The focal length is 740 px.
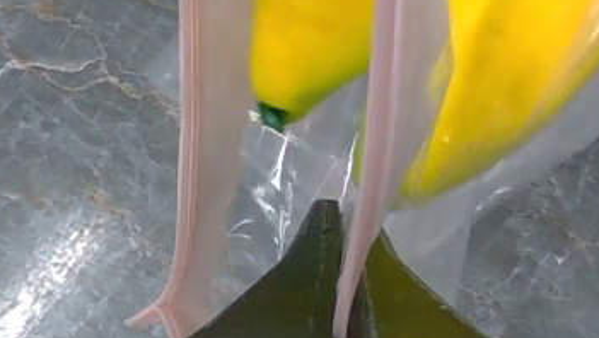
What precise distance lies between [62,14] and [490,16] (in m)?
0.234

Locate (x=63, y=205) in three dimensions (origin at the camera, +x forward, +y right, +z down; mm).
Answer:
(303, -93, 14)

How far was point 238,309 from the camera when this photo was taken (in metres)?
0.092

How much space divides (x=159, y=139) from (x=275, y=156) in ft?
0.158

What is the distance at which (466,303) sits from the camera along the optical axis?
289 mm

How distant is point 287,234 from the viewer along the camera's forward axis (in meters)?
0.298

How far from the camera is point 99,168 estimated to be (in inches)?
11.98

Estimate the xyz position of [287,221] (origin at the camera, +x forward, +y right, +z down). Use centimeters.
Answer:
(29.8, -0.4, 2.0)

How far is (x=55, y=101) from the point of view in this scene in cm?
31.0

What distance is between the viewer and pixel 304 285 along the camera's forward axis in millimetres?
99

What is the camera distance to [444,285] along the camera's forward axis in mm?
289

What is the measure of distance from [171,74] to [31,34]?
0.062 meters

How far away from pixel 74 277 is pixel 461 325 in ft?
0.783

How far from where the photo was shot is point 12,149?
30.7cm

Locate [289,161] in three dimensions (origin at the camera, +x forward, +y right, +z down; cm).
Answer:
(29.7, -0.3, -0.3)

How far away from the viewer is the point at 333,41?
5.19 inches

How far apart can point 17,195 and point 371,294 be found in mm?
242

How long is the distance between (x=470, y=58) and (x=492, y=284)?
0.179 m
